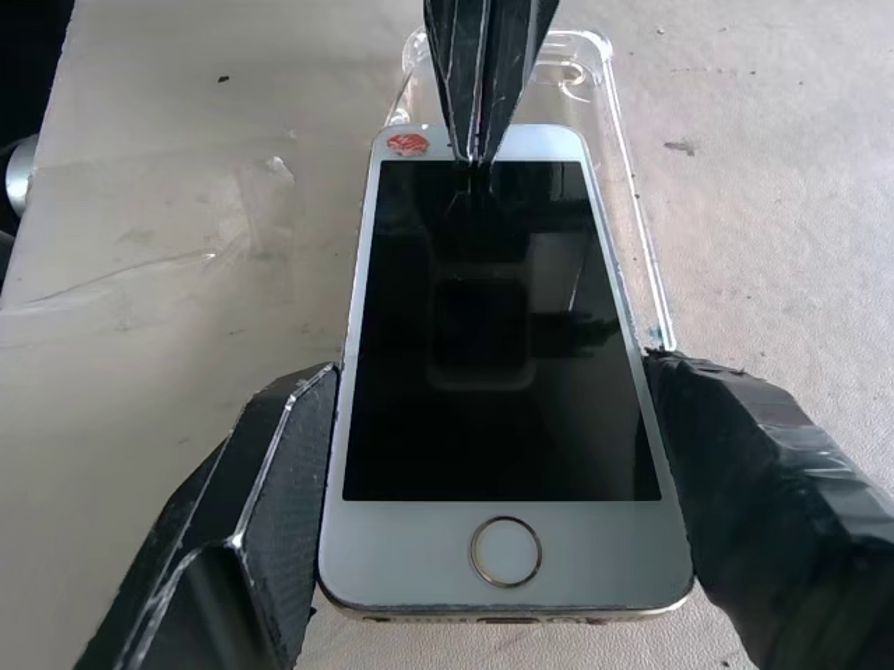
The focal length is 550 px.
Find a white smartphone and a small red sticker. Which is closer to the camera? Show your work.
White smartphone: at (500, 489), depth ≈ 8.5 cm
Small red sticker: at (408, 145), depth ≈ 13.8 cm
Depths: 8.5 < 13.8
Closer: white smartphone
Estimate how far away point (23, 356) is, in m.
0.124
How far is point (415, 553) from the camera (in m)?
0.079
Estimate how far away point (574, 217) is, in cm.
12.3
